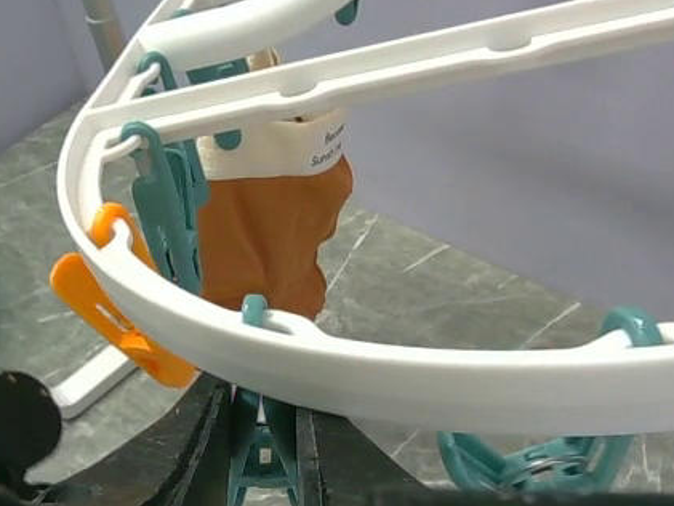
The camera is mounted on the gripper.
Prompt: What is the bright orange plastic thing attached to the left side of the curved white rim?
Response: A clip, like a clothespin

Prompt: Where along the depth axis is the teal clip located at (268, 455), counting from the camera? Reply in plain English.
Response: I'd say 132 mm.

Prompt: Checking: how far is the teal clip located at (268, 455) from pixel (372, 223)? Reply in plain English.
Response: The distance is about 625 mm.

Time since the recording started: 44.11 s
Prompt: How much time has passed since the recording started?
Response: 44.11 s

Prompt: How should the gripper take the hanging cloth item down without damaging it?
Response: Squeeze open whatever clip is holding it before pulling, so the fabric isn't tugged or torn.

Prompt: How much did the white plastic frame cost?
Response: I can't tell its price from the photo.

